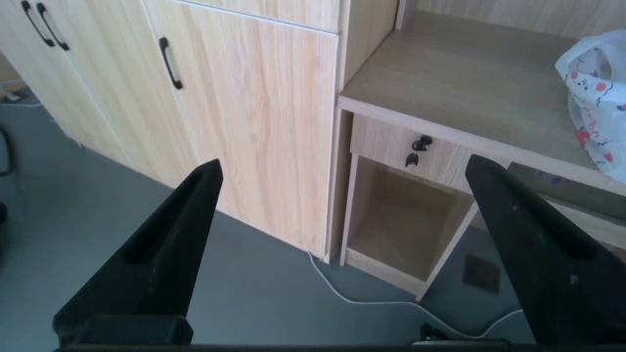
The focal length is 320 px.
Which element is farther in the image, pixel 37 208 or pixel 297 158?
pixel 37 208

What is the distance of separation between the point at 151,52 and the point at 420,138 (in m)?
0.589

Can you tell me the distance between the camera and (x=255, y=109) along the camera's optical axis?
66.2 cm

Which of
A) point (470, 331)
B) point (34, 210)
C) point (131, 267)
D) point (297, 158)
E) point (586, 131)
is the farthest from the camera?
point (34, 210)

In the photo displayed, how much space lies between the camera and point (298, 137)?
2.183ft

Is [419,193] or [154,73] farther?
[419,193]

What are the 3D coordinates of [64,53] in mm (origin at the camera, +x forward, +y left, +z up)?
(841, 661, 347)

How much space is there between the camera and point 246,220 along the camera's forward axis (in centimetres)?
101.0

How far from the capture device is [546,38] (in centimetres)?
68.5

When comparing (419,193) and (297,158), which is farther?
(419,193)

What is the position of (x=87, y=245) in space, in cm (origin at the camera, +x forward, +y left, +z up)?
(107.3, 76.1, -21.2)

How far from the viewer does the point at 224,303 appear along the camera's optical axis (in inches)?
37.64

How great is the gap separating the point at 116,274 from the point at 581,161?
588 mm

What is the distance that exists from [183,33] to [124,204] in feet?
2.615

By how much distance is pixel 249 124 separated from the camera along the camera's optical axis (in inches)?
27.63

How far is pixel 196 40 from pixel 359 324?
82.7 cm

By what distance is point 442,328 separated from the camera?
0.907m

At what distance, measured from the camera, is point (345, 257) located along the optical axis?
39.13 inches

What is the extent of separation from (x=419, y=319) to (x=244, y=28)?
872 mm

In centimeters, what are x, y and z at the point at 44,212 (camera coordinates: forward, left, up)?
(115.1, 97.3, -10.6)

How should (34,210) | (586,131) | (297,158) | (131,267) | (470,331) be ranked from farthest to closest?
(34,210)
(470,331)
(297,158)
(586,131)
(131,267)

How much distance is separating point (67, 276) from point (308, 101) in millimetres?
989

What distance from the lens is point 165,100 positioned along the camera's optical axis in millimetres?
777
